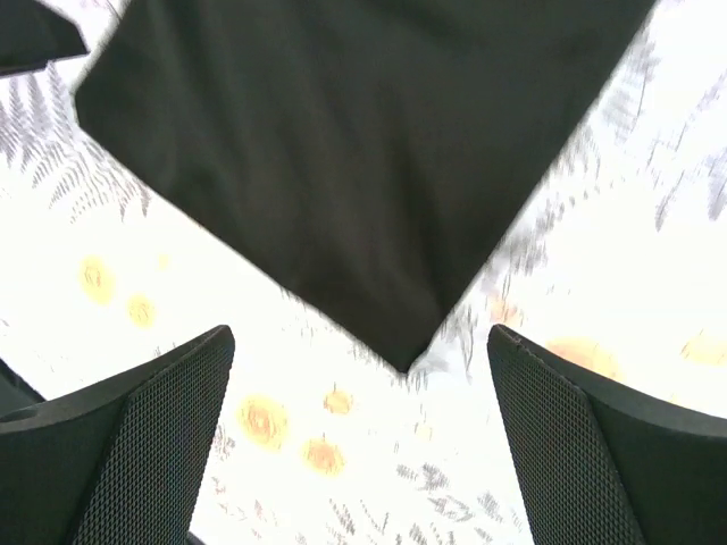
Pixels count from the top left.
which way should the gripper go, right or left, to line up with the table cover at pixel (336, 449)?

Left

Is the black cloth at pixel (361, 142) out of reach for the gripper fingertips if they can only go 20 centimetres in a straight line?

No

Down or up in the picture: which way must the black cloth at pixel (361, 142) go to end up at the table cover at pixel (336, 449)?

Down

